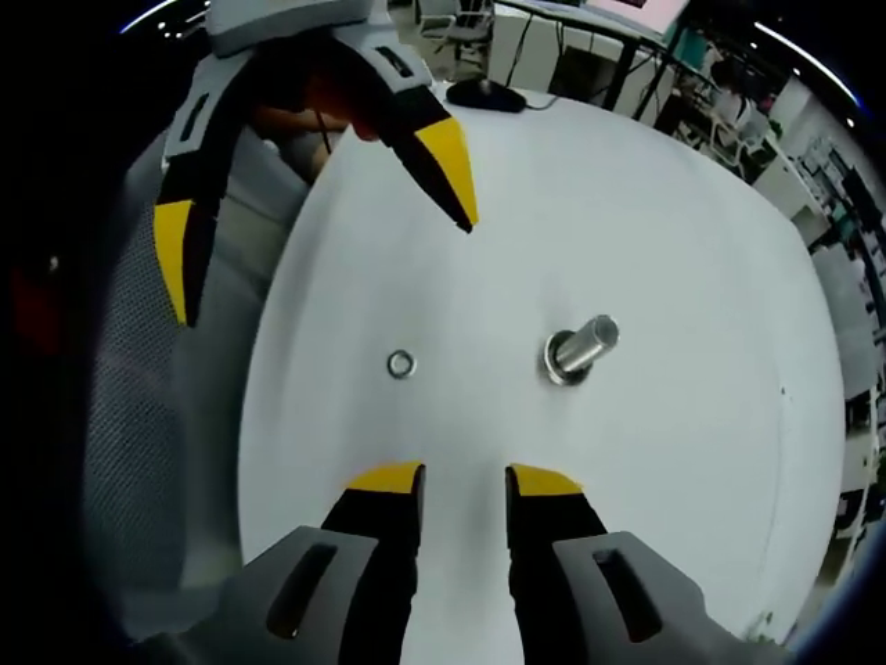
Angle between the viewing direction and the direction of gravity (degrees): 20
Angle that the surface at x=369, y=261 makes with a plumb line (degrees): 90
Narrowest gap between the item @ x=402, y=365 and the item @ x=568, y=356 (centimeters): 8
